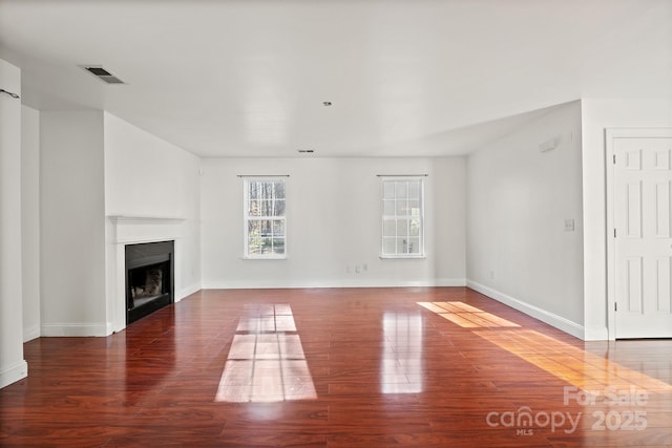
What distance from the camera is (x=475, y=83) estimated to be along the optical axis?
366cm

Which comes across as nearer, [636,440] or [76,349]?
[636,440]

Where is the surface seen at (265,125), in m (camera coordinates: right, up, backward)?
(-0.90, 1.25, -5.21)

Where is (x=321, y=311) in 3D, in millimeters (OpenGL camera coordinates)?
(-195, -1197, -5652)

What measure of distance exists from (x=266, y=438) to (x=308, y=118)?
3.55 meters

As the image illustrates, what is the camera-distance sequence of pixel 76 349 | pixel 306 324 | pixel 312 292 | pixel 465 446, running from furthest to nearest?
pixel 312 292 > pixel 306 324 > pixel 76 349 > pixel 465 446

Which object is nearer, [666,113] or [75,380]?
[75,380]

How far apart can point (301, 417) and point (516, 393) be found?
1.47m

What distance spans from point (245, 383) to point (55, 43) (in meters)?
2.73

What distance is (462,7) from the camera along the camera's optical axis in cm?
237

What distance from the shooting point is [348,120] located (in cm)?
498

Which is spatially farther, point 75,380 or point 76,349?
point 76,349

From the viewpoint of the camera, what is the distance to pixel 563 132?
4.46 meters

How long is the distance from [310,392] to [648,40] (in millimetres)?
3370

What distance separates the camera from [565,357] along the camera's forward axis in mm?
3607

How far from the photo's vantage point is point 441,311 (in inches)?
220

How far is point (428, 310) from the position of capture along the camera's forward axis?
568cm

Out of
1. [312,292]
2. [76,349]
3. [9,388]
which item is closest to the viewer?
[9,388]

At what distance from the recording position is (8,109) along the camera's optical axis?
311 centimetres

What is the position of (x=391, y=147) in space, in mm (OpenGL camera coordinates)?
(910, 1265, -6789)

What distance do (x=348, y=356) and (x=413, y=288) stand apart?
4210 millimetres

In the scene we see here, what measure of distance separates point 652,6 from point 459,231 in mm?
5658

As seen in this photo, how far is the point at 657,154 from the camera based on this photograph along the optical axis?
4.19 m
